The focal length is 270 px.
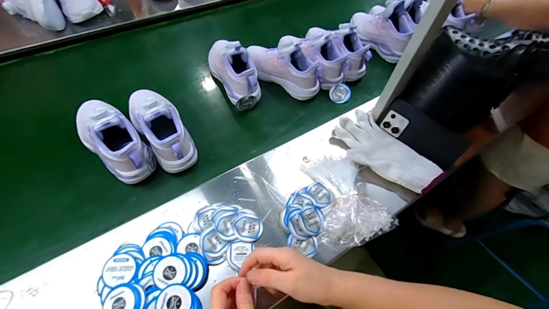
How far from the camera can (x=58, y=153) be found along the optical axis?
1.800 feet

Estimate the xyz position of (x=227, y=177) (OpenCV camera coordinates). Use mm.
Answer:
(-89, 44, 503)

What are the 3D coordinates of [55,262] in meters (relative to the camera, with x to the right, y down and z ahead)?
(-0.332, 0.164, 0.404)

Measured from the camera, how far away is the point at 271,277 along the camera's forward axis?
0.323 meters

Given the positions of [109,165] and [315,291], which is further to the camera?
[109,165]

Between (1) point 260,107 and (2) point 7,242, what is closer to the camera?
(2) point 7,242

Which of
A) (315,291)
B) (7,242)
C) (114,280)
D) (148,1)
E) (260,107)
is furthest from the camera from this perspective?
(148,1)

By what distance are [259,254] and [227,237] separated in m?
0.098

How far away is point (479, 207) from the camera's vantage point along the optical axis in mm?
1223

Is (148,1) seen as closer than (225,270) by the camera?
No

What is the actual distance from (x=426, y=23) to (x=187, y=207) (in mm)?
491

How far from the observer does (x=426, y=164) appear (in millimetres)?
509

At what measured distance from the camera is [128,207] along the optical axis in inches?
19.07

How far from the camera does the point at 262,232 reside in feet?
1.459

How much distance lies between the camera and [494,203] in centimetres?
116.9

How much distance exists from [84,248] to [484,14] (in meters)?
1.149

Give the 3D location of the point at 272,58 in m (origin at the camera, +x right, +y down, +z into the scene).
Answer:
(-0.006, -0.229, 0.635)

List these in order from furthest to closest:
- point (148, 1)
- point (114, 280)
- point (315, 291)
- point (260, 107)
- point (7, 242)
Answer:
point (148, 1) > point (260, 107) > point (7, 242) > point (114, 280) > point (315, 291)

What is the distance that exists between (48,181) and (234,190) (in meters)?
0.353

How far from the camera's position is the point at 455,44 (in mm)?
481

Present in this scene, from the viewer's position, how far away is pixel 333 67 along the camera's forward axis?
0.642 metres

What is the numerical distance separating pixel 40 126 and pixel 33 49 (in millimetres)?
216

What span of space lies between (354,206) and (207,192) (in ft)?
0.849
